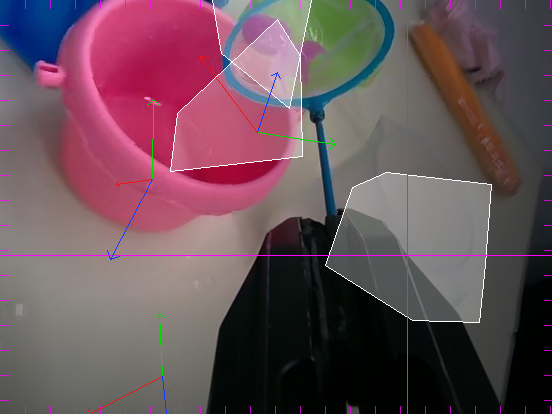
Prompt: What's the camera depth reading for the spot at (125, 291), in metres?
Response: ~0.215 meters

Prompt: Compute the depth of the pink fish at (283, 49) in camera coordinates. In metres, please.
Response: ~0.183 meters

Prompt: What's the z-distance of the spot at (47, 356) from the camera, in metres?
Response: ~0.187 meters

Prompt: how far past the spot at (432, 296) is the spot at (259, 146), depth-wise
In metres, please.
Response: ~0.165 meters

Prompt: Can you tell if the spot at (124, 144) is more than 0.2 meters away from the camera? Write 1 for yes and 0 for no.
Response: 0

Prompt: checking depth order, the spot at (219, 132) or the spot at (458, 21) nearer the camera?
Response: the spot at (219, 132)

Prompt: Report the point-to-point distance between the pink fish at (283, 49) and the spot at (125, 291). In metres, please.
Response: ~0.144 meters

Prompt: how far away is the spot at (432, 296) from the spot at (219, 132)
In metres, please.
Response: ~0.209 meters

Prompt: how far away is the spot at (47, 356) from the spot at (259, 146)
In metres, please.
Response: ~0.142 meters

